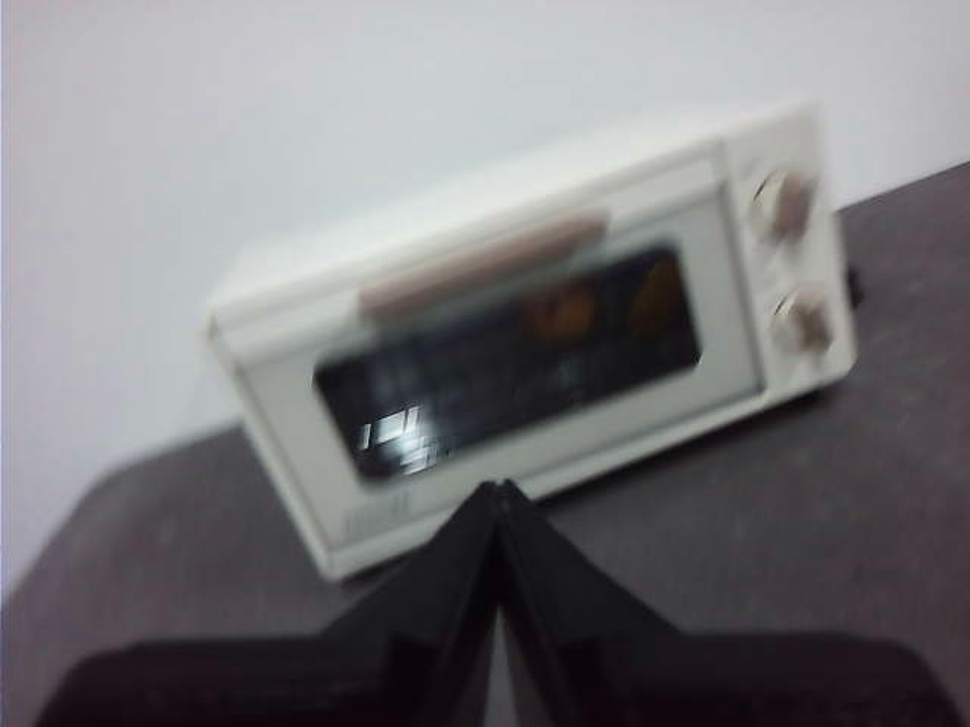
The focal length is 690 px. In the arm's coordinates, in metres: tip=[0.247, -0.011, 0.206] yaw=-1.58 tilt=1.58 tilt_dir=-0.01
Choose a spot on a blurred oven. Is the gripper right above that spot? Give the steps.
Blurred oven: pixel (502, 212)
Going straight down, the gripper lands: below the image
Error right in the image ≈ 0.009 m
Error up in the image ≈ 0.260 m
Image right, in the arm's axes = (cos(yaw), sin(yaw)) = (cos(-1.58), sin(-1.58)) = (-0.009, -1.000)
Image up, in the arm's axes = (-sin(yaw), cos(yaw)) = (1.000, -0.009)
Move = error right × image right + error up × image up = 0.009 × (-0.009, -1.000) + 0.260 × (1.000, -0.009) = (0.260, -0.011) m
Target = tip + move = (0.247, -0.011) + (0.260, -0.011) = (0.507, -0.022) m
Distance to move = √(0.260² + (-0.011)²) = 0.260 m
Lined up (within 0.02 m)? 0.260 ≥ 0.02, so no
